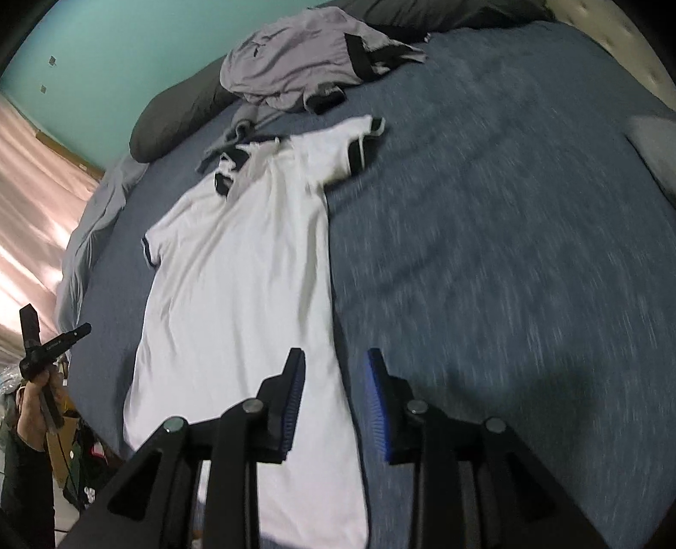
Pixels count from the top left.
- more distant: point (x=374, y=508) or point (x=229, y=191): Point (x=229, y=191).
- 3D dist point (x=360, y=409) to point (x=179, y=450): 16 centimetres.
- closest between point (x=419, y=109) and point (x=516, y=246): Point (x=516, y=246).
